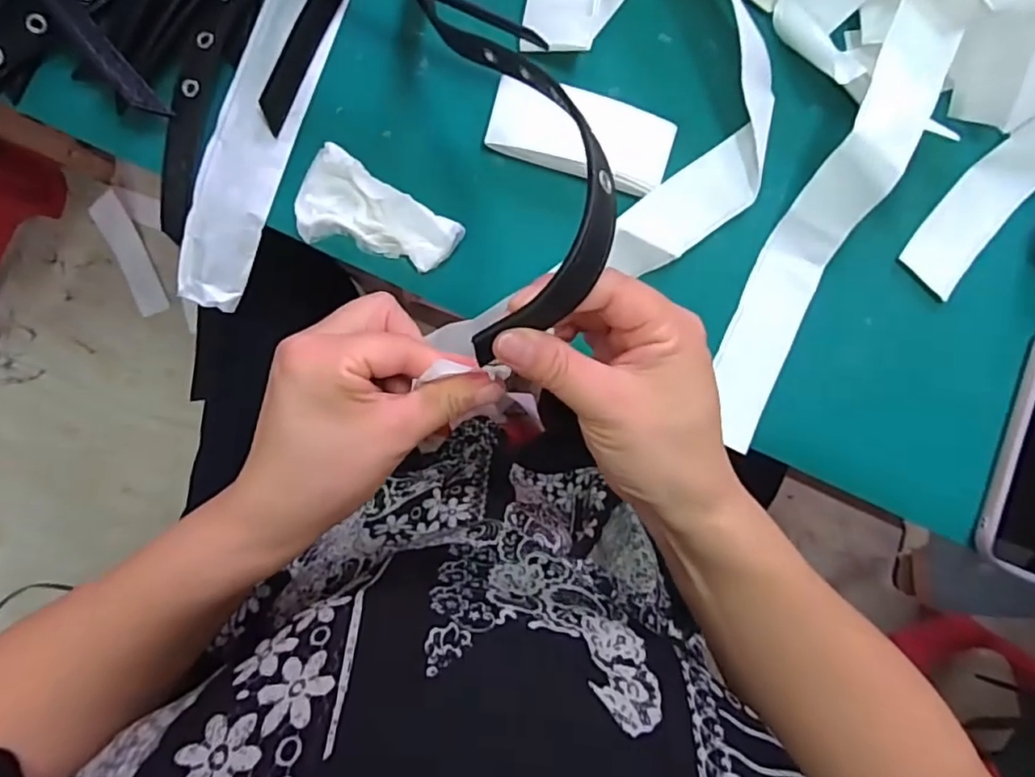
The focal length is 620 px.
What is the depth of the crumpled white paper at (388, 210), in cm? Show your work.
Edge pixels: (302, 180), (437, 268)
Real size ≈ 9.8 cm
Apparent size = √((437 - 302)² + (268 - 180)²) = 161 px
Distance from the camera = focal length · real size / apparent size = 620 · 9.8 / 161 = 37.7 cm
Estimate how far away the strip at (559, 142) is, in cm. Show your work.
Edge pixels: (492, 104), (668, 160)
Real size ≈ 11.8 cm
Apparent size = √((668 - 492)² + (160 - 104)²) = 185 px
Distance from the camera = focal length · real size / apparent size = 620 · 11.8 / 185 = 39.5 cm
